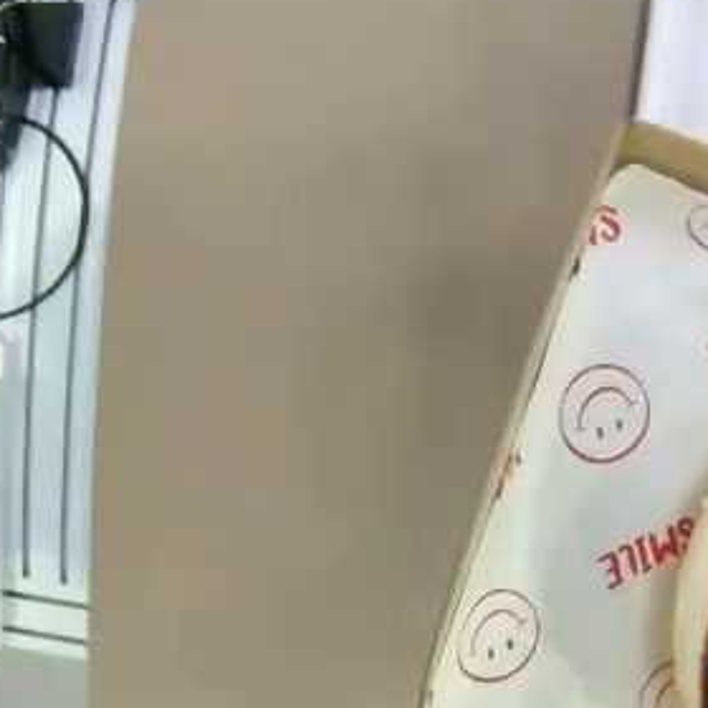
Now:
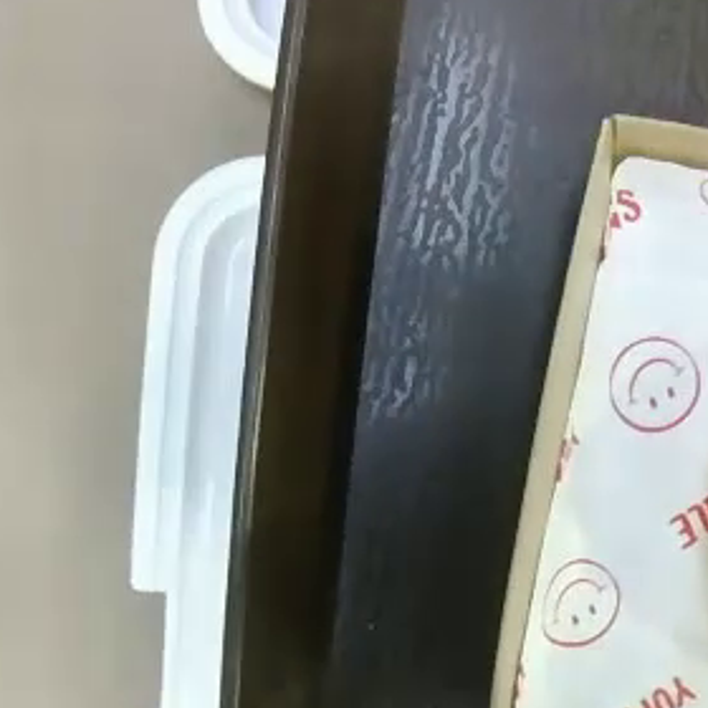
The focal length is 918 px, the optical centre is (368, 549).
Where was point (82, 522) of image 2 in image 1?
[539, 213]
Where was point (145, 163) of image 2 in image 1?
out of view
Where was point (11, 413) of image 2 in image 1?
[476, 106]
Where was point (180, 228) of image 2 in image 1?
out of view
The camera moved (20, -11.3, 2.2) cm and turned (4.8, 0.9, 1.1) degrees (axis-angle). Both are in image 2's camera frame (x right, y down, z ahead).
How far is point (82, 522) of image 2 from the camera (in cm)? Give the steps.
In image 1: (539, 213)
Lens distortion: too large to triangulate
Depth ≈ 39.8 cm
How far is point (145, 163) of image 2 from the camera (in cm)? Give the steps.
In image 1: out of view, so can't triangulate
Depth ≈ 35.4 cm
